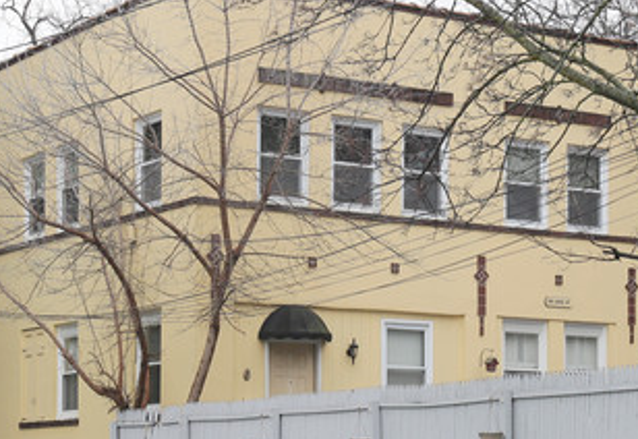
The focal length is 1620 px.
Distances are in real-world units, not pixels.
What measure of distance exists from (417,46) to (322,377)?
5.51m

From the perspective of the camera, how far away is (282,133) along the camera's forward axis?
81.2 ft

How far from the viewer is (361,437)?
2054 centimetres

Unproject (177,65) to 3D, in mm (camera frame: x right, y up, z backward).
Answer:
(-2188, 2380, -24921)

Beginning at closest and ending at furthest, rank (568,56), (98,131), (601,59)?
(568,56) < (98,131) < (601,59)

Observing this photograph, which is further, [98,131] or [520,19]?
[98,131]

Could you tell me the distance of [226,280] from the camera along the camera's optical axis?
22.9 meters

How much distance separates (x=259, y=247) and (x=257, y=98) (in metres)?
2.35

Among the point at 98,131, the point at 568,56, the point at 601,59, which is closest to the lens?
the point at 568,56

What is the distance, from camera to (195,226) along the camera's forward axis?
25.0 meters

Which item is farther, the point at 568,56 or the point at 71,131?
the point at 71,131

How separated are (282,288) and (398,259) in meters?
2.39

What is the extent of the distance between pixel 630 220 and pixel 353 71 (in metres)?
6.86

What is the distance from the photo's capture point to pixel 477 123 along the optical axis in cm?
2723

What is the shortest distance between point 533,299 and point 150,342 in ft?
22.3

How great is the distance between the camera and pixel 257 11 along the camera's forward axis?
83.0ft

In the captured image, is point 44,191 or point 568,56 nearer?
point 568,56

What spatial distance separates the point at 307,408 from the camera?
2143cm

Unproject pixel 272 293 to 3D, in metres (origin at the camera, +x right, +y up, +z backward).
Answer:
(-0.73, -1.15, -25.37)

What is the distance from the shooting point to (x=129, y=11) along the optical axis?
2503 centimetres

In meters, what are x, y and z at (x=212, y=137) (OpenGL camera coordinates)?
(-1.62, 1.25, -24.64)

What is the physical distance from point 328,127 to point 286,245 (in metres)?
1.97

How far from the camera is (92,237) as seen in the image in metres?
23.4
